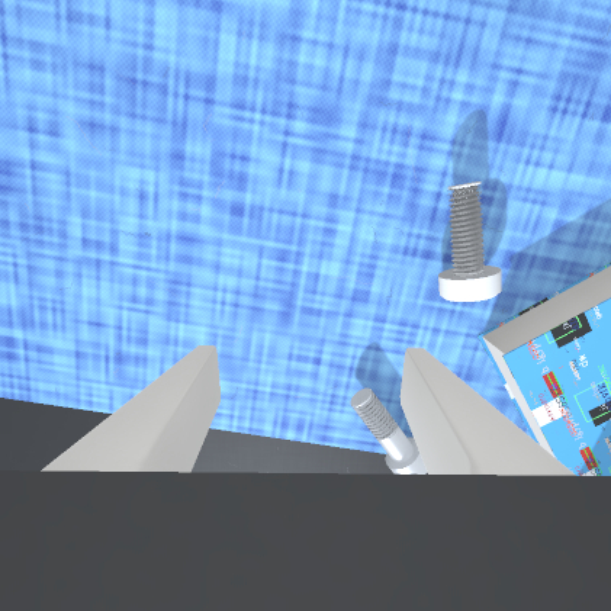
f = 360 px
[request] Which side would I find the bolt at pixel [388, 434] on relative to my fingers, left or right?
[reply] Looks like right.
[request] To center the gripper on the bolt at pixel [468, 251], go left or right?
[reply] Going by the photo, right.
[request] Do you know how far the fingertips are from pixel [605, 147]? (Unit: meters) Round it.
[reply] Approximately 0.20 meters.
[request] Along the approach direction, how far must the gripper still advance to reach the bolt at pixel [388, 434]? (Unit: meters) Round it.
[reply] That'd be 0.09 meters.
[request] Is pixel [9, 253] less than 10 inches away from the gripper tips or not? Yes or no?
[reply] yes
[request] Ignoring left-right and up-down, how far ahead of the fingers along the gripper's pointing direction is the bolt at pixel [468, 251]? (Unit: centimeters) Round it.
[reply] 9 centimeters from the fingertips.
